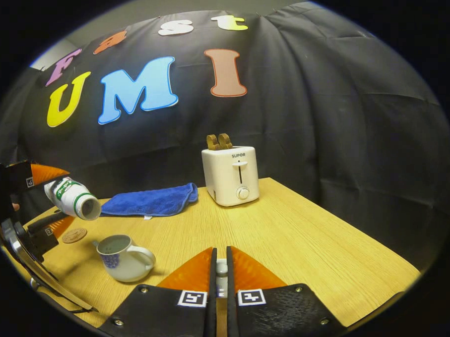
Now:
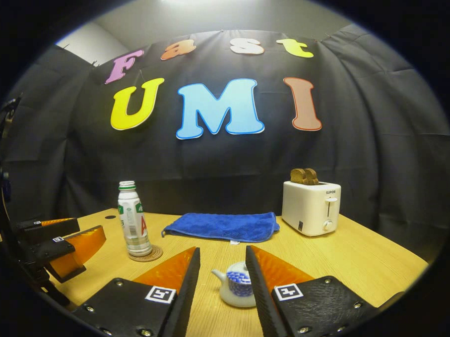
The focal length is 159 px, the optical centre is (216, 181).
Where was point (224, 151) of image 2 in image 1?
[141, 128]
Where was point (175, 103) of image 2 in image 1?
[98, 92]
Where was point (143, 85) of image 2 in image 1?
[73, 81]
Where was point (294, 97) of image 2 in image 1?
[214, 67]
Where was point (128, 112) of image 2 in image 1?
[60, 109]
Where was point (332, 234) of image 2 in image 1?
[253, 204]
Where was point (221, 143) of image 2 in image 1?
[138, 122]
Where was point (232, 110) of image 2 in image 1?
[147, 88]
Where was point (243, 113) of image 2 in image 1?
[157, 89]
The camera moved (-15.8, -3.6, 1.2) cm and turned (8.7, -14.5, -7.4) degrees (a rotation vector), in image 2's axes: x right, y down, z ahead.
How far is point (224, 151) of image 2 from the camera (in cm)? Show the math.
Same point in image 1: (141, 128)
Lens distortion: too large to triangulate
Depth: about 63.9 cm
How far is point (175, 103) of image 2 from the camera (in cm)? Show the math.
Same point in image 1: (98, 92)
Lens distortion: too large to triangulate
Depth: about 63.5 cm
